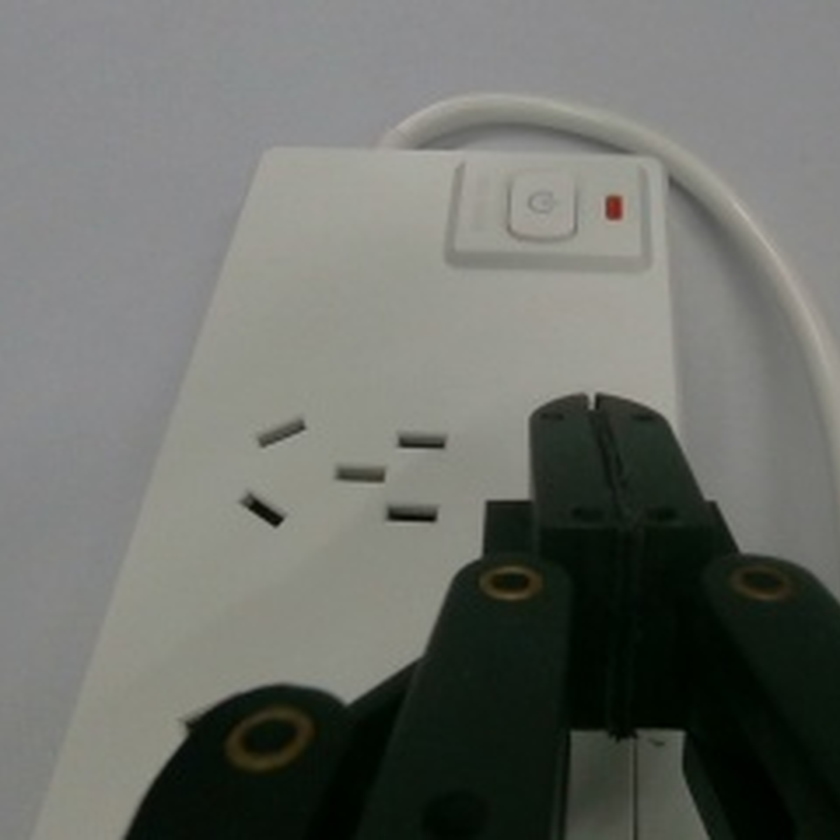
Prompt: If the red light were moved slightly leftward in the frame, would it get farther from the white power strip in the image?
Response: no

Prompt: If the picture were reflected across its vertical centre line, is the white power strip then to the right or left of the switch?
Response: right

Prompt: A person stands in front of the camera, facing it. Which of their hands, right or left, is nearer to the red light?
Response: left

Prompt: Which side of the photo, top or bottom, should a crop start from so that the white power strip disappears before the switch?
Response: bottom

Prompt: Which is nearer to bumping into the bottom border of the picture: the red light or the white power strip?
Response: the white power strip

